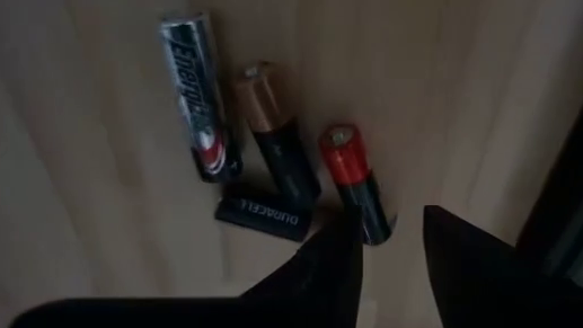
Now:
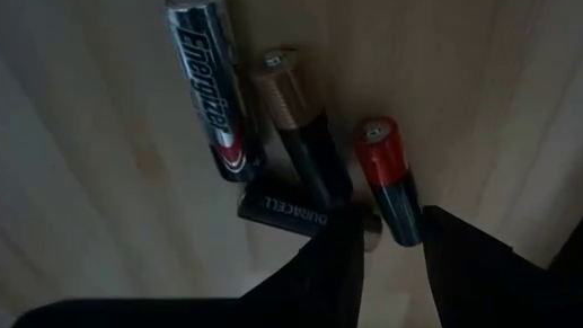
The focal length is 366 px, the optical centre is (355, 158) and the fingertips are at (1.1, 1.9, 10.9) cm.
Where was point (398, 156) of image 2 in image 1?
[361, 158]
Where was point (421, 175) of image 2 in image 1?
[382, 176]
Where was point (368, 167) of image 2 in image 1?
[334, 168]
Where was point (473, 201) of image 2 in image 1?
[431, 198]
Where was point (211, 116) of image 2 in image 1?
[195, 119]
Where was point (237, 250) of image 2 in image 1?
[211, 253]
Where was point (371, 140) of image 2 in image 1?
[337, 143]
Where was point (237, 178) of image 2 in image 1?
[215, 179]
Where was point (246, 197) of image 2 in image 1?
[223, 200]
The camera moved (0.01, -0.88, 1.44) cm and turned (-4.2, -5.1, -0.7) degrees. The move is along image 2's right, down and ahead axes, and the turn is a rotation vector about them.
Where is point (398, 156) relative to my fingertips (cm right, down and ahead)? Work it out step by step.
Same point in image 1: (361, 158)
Lens distortion: small
Corrected for the turn = (361, 158) rotated by (4.2, 5.1, 0.7) degrees = (394, 131)
Parallax in y = 131 - 156 = -25 px
Pixels from centre = 131 - 158 = -27 px
Depth = (focal length · move down - pixels from centre · move ahead) / parallax = (366 · (-0.88) - (-27) · 1.44) / (-25) = (-322.08 - (-38.88)) / (-25) = -283.2 / (-25) = 11.3 cm
Right of the camera = (x - centre x) · depth / focal length = (398 - 355) · 11.3 / 366 = 1.3 cm
Down from the camera = (y - centre y) · depth / focal length = (156 - 158) · 11.3 / 366 = -0.1 cm
From the fingertips = (right, down, depth) - fingertips = (1.3, -0.1, 11.3) - (1.1, 1.9, 10.9) = (0.2, -2.0, 0.4) cm
Would closing now pinch that exact spot? maybe
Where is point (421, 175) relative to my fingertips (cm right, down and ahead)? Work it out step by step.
Same point in image 1: (382, 176)
Lens distortion: small
Corrected for the turn = (382, 176) rotated by (4.2, 5.1, 0.7) degrees = (415, 150)
Parallax in y = 150 - 175 = -25 px
Pixels from centre = 150 - 158 = -8 px
Depth = (focal length · move down - pixels from centre · move ahead) / parallax = (366 · (-0.88) - (-8) · 1.44) / (-25) = (-322.08 - (-11.52)) / (-25) = -310.56 / (-25) = 12.4 cm
Right of the camera = (x - centre x) · depth / focal length = (421 - 355) · 12.4 / 366 = 2.2 cm
Down from the camera = (y - centre y) · depth / focal length = (175 - 158) · 12.4 / 366 = 0.6 cm
From the fingertips = (right, down, depth) - fingertips = (2.2, 0.6, 12.4) - (1.1, 1.9, 10.9) = (1.1, -1.3, 1.5) cm
Would closing now pinch that exact spot? no
